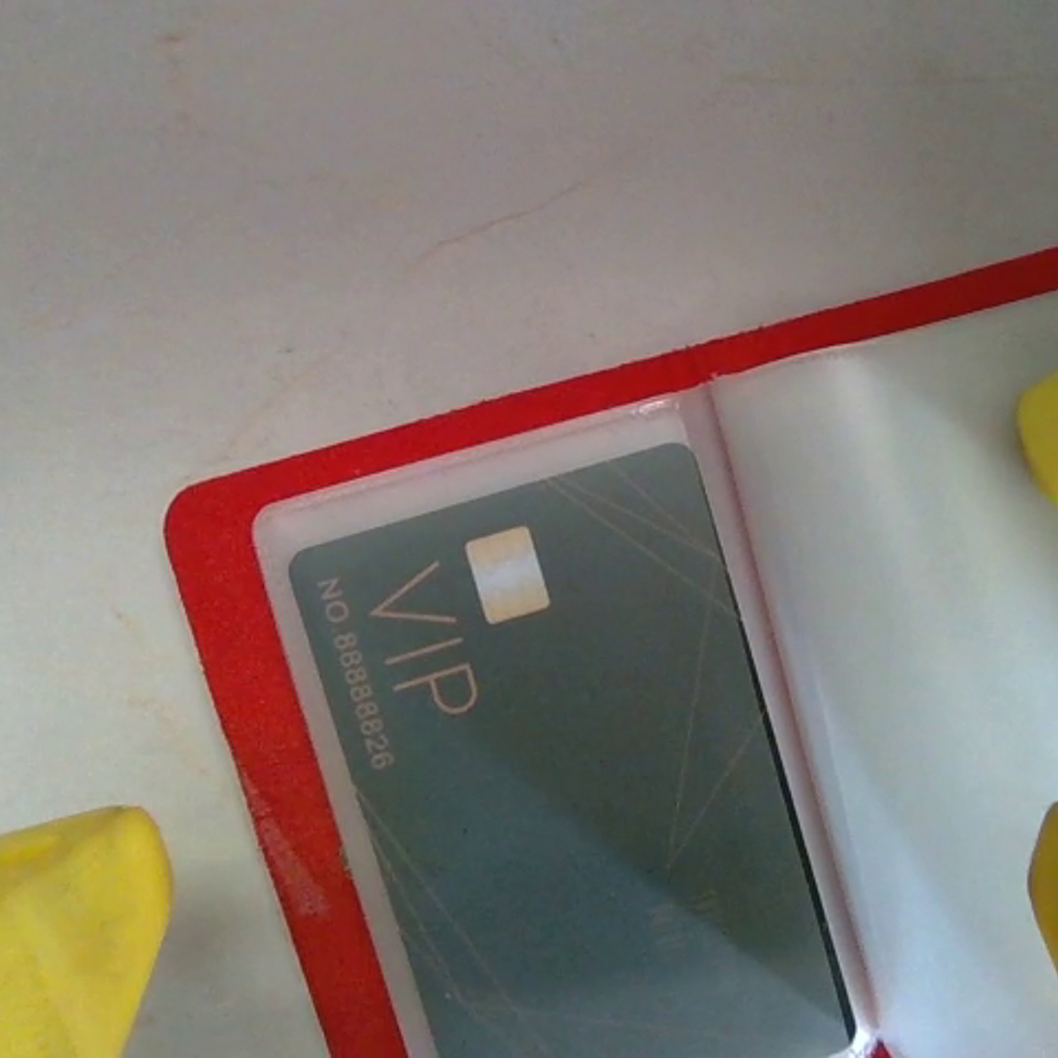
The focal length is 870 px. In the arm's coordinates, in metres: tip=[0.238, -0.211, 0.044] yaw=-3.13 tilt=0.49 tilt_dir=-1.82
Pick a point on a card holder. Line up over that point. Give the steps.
Card holder: pixel (228, 662)
Going straight down, the gripper lands at: (571, 785)
Offset right in the picture ≈ -0.047 m
Offset up in the picture ≈ 0.018 m
Picture right, in the arm's axes = (cos(yaw), sin(yaw)) = (cos(-3.13), sin(-3.13)) = (-1.000, -0.012)
Picture up, in the arm's axes = (-sin(yaw), cos(yaw)) = (0.012, -1.000)
Move = offset right × picture right + offset up × picture up = -0.047 × (-1.000, -0.012) + 0.018 × (0.012, -1.000) = (0.047, -0.017) m
Target = tip + move = (0.238, -0.211) + (0.047, -0.017) = (0.285, -0.228) m
Length of the move = √(0.047² + (-0.017)²) = 0.050 m
Lined up before the move (within 0.02 m)? 0.050 ≥ 0.02, so no
